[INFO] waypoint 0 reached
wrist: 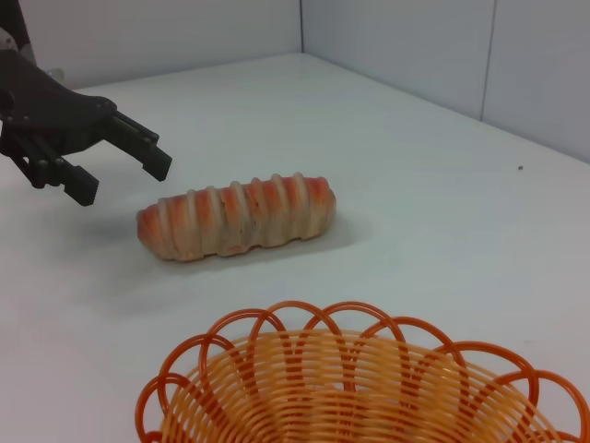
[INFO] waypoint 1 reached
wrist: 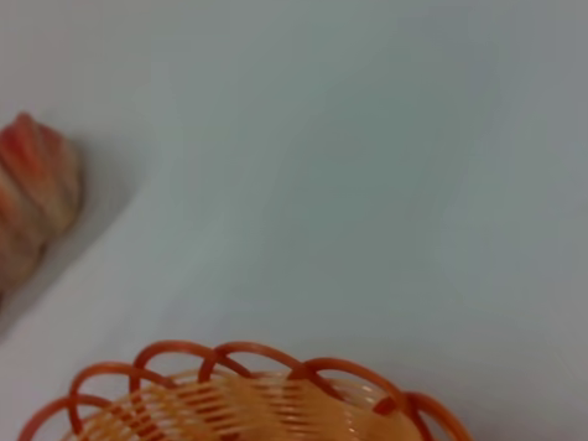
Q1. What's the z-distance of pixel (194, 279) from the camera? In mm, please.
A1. 309 mm

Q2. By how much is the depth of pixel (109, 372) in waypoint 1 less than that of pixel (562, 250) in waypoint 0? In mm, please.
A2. 84 mm

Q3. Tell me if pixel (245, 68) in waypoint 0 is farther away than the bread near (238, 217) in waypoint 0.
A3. yes

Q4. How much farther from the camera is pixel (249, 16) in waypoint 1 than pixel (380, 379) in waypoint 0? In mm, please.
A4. 96 mm

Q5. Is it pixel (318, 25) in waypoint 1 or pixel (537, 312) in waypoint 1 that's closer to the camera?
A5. pixel (537, 312) in waypoint 1

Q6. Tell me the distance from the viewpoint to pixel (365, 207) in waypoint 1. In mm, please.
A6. 291 mm

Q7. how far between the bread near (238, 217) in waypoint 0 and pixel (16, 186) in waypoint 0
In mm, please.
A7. 264 mm

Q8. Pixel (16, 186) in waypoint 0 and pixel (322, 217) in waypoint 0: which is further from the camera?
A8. pixel (16, 186) in waypoint 0

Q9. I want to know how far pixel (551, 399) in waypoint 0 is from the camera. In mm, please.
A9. 275 mm

